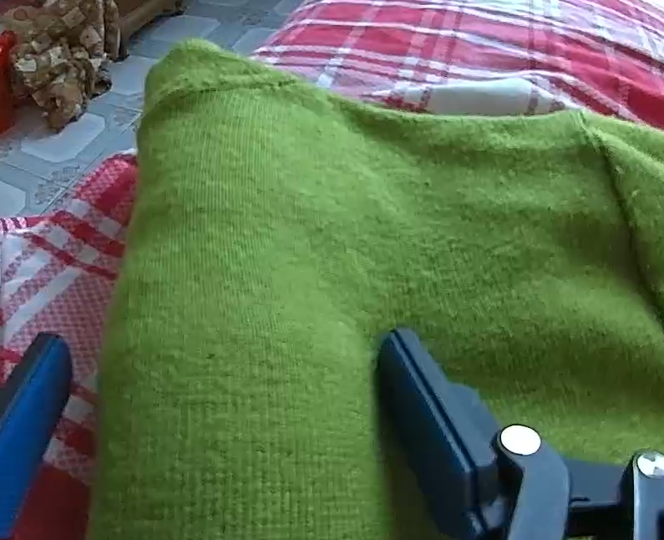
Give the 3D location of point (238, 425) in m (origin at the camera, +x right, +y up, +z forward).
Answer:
(-0.014, -0.024, 0.076)

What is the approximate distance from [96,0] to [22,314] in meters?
1.200

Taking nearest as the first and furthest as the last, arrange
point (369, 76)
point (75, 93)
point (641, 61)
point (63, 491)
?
point (63, 491), point (369, 76), point (641, 61), point (75, 93)

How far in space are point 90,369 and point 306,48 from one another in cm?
20.3

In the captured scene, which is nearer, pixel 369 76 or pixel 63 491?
pixel 63 491

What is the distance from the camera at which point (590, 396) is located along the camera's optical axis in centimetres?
10.5

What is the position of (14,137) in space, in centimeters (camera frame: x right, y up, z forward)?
(-74.5, 30.6, 101.4)

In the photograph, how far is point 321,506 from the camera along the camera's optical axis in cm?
7.4

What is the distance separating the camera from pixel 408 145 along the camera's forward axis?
0.146m

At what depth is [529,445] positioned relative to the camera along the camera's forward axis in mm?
80

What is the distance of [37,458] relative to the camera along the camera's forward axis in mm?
84

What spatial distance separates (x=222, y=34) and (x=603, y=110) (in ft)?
4.458

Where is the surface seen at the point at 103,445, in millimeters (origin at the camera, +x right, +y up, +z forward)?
(-37, -31, 77)

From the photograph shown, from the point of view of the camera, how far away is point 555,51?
246 mm

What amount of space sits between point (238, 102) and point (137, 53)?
4.438ft

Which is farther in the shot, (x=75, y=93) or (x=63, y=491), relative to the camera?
(x=75, y=93)

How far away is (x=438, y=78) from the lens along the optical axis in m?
0.224

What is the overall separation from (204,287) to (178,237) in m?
0.015

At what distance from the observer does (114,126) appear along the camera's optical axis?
1067 mm

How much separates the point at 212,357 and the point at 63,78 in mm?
1198

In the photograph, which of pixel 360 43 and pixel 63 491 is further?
pixel 360 43

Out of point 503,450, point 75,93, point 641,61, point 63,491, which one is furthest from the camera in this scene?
point 75,93

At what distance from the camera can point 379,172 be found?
0.454 feet
